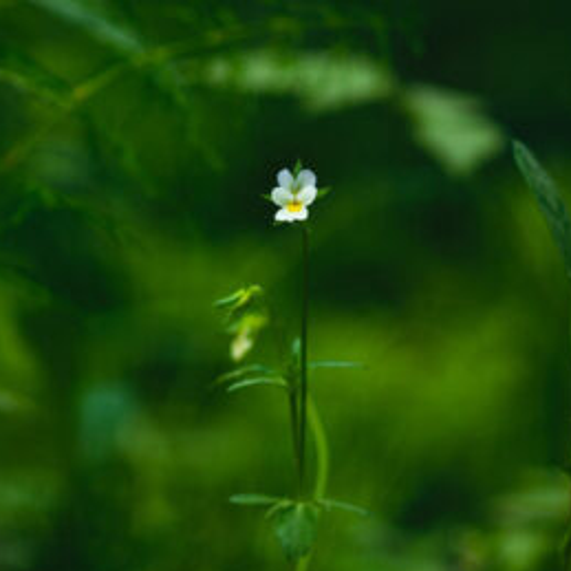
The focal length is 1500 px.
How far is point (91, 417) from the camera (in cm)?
66.3
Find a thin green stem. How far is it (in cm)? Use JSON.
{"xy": [298, 472], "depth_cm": 37.3}
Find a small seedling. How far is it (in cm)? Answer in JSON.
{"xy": [300, 406], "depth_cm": 37.7}
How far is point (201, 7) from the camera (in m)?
0.488
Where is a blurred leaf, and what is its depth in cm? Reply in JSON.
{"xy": [303, 78], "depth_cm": 63.4}
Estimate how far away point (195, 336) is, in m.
0.821
